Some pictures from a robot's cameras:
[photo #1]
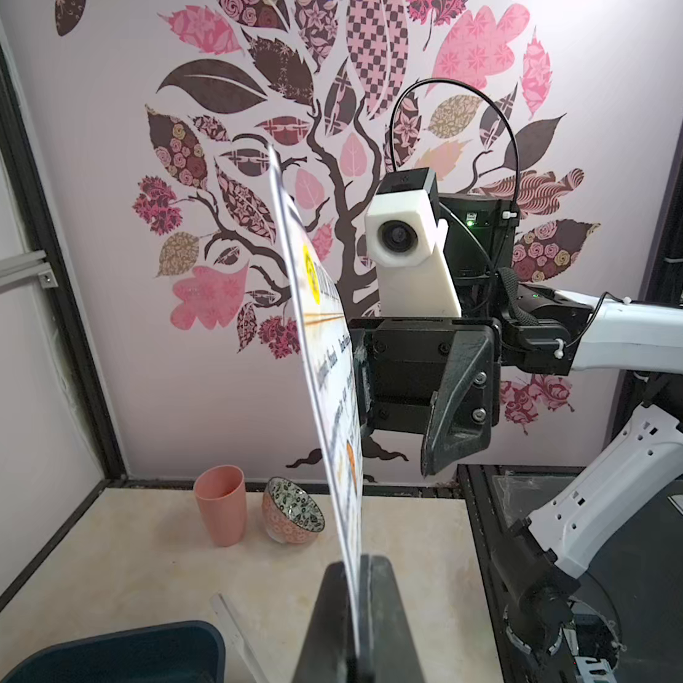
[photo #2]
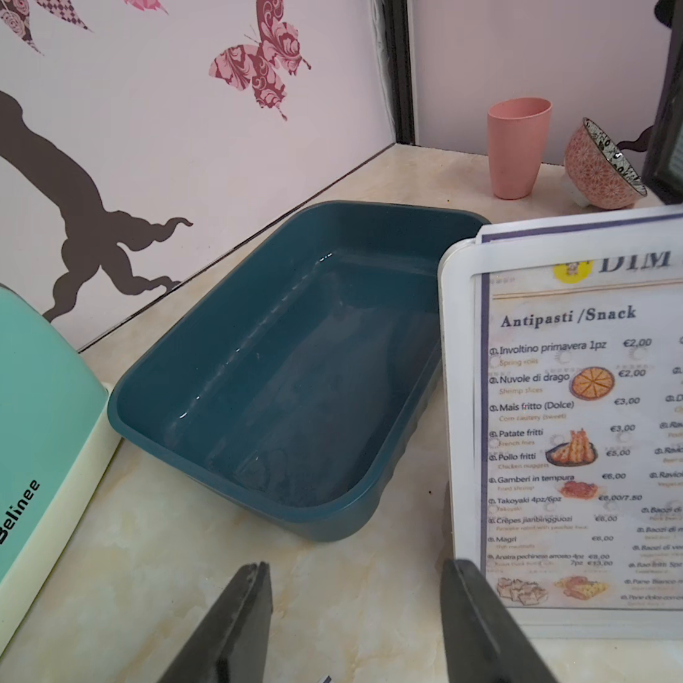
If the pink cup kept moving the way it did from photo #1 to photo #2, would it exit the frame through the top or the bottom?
the top
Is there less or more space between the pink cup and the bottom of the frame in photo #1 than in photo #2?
less
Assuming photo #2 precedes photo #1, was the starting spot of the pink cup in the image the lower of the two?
no
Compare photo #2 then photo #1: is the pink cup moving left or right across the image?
left
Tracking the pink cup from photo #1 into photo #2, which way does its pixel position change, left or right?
right
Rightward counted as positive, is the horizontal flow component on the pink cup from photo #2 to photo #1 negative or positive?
negative
